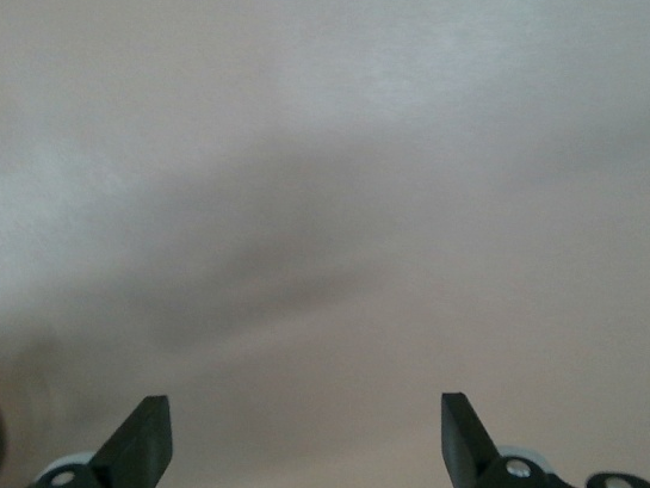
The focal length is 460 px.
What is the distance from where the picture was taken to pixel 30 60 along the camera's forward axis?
0.395 meters

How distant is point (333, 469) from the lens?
49.3 cm

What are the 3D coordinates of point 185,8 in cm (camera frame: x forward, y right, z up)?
(37.4, -11.4, 19.3)

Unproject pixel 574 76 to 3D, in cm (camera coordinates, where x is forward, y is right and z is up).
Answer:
(36.7, 20.5, 13.7)

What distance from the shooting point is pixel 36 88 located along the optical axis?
402 millimetres

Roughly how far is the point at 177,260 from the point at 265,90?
0.584 ft

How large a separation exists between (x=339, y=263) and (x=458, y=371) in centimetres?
16.1

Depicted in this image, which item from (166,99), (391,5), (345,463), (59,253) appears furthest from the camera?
(345,463)

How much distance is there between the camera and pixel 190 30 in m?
0.379

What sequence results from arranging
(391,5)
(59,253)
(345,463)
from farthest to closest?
(345,463) > (59,253) > (391,5)

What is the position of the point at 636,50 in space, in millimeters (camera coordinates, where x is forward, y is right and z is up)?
(358, 251, 156)

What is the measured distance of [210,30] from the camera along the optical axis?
37.7 centimetres

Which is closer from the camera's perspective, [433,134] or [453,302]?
[433,134]

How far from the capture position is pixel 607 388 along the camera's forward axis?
444 millimetres

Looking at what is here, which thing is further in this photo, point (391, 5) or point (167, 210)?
point (167, 210)

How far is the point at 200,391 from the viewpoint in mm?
478

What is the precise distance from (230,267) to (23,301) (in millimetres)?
215

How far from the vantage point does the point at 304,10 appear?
0.367 m

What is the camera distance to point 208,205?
1.382 feet

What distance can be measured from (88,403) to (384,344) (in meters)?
0.316

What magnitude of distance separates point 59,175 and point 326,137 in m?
0.247

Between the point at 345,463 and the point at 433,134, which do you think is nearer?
the point at 433,134

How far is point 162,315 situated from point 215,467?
181 millimetres
